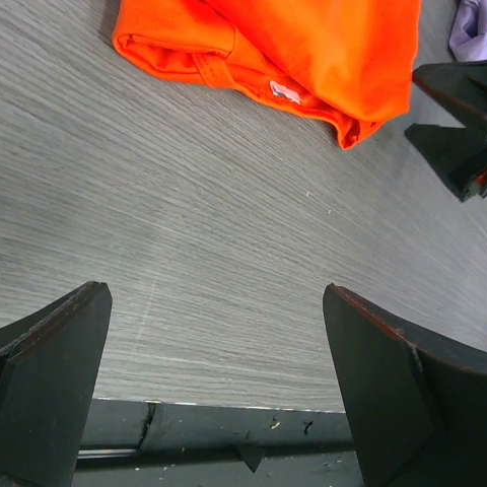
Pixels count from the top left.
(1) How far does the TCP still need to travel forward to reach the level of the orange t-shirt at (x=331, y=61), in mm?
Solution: about 164 mm
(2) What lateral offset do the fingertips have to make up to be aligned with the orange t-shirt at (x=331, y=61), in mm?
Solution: right: 71 mm
